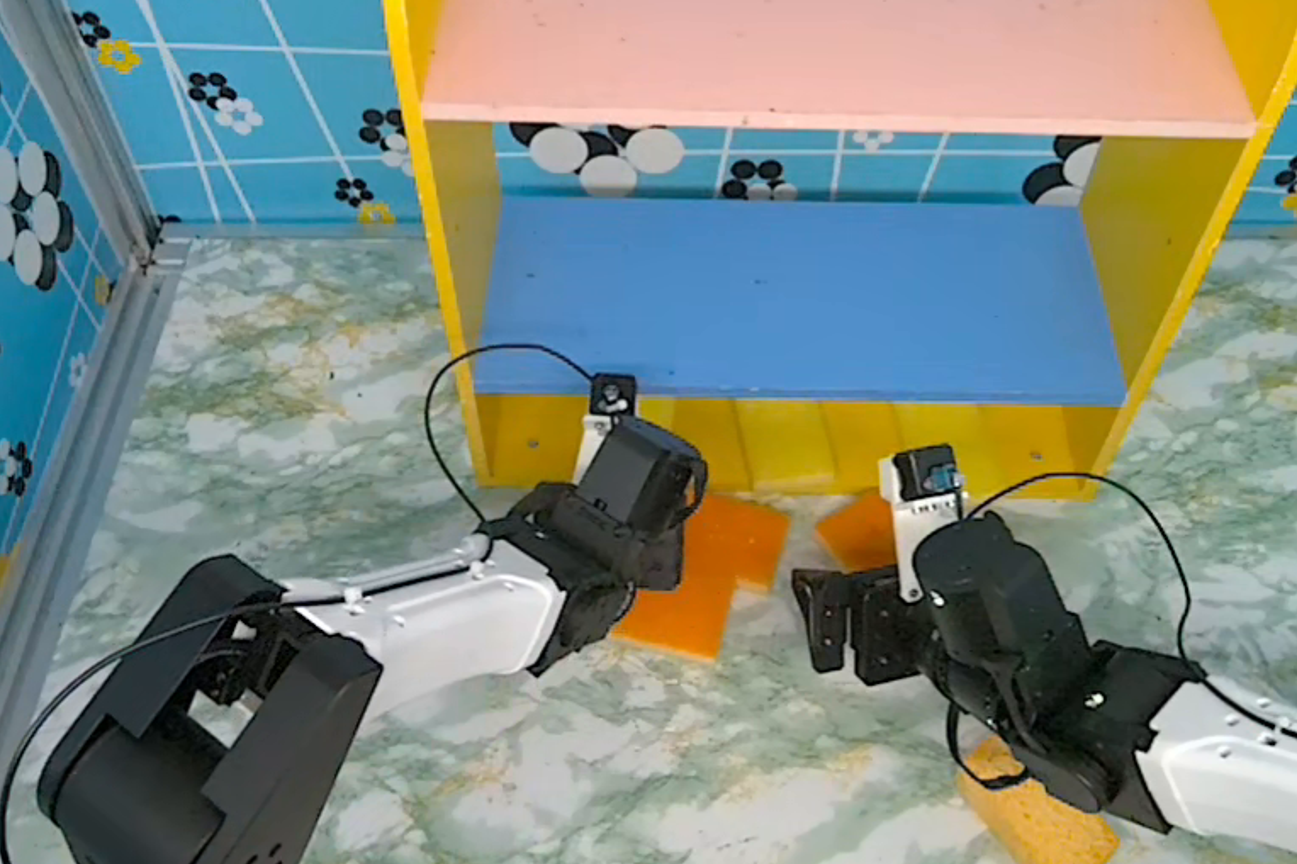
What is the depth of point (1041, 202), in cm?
124.7
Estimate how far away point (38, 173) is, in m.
1.100
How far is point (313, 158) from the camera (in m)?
1.212
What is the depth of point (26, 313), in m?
1.114
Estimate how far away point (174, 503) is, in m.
1.043
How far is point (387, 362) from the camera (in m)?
1.128
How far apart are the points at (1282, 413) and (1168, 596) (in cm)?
23.3
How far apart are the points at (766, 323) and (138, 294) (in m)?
0.648
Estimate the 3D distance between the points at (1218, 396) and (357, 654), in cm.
86.5
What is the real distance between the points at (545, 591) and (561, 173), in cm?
64.6
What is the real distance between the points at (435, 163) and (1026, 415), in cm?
56.3
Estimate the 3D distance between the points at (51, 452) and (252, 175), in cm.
31.6
